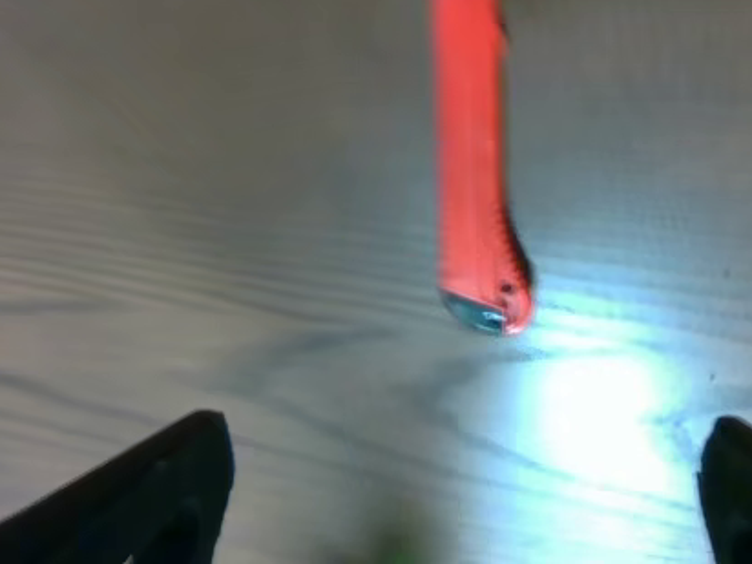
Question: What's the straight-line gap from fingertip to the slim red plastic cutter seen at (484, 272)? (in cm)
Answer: 14.7 centimetres

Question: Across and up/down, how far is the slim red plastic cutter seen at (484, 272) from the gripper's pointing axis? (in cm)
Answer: right by 0.9 centimetres and down by 4.7 centimetres

